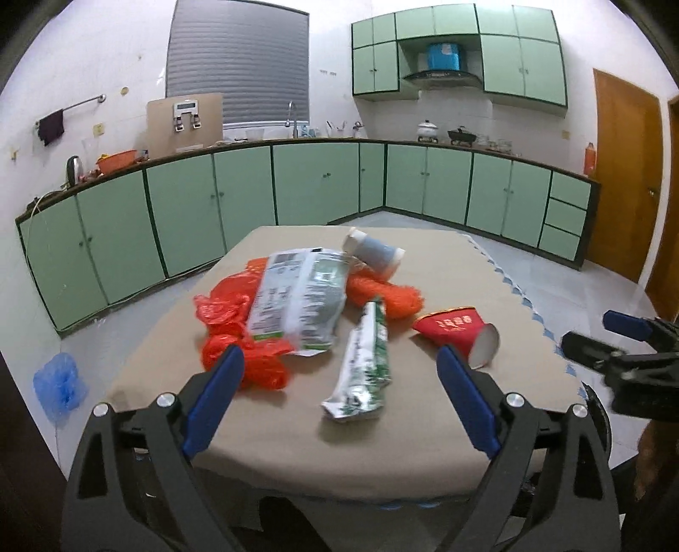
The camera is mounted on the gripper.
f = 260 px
Input: Suppose a toy car drives from the red paper cup located at (461, 336) straight to the photo's left side. Does it have to cross the middle of the photo?
A. no
B. yes
Output: B.
Input: Should a person facing the camera turn left to look at the red paper cup located at (461, 336)?
A. no
B. yes
Output: B.
